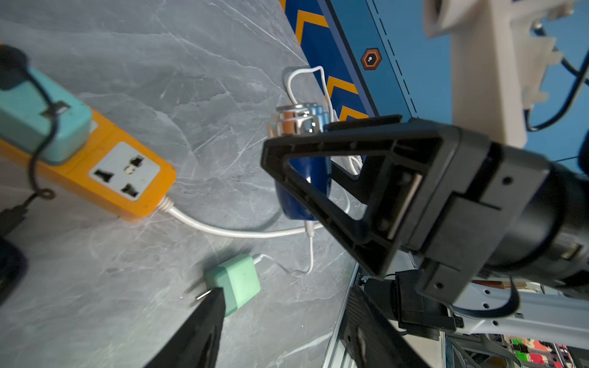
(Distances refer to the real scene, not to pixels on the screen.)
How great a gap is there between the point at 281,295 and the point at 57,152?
0.841 feet

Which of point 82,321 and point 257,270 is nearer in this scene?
point 82,321

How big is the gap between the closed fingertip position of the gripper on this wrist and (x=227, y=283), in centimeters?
12.2

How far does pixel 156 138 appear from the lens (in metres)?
0.211

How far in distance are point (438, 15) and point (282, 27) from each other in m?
0.418

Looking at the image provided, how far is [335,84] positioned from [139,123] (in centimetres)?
48.7

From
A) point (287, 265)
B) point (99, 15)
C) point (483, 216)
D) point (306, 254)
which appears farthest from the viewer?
point (306, 254)

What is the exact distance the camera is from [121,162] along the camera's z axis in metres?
0.159

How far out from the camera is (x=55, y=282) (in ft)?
0.468

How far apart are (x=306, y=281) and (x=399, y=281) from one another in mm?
165

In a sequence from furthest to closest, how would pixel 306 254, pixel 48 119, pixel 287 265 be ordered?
pixel 306 254, pixel 287 265, pixel 48 119

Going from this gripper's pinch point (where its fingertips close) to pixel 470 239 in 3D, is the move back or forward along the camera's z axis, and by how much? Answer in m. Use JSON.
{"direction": "back", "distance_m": 0.017}

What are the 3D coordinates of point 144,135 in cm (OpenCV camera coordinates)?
(-14.1, -4.2, 20.3)

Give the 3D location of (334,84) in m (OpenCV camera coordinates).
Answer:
(0.126, -0.244, 0.559)

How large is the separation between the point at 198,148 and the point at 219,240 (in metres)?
0.101

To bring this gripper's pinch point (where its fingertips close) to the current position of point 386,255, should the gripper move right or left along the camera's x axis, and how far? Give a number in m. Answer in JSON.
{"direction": "right", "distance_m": 0.043}

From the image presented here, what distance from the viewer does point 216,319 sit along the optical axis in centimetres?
8.3

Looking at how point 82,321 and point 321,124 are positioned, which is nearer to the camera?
point 321,124

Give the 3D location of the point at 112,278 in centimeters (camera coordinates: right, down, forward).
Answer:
(-13.9, 7.3, 16.3)

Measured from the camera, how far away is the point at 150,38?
230 millimetres

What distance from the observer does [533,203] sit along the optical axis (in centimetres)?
9.1

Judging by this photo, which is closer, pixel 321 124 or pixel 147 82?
pixel 321 124

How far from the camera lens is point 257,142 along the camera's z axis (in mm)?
308

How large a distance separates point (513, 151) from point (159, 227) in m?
0.239

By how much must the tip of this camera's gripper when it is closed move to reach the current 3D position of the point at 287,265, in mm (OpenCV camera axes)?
(0, 63, 200)

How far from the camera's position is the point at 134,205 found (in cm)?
15.9

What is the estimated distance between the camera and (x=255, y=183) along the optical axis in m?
0.288
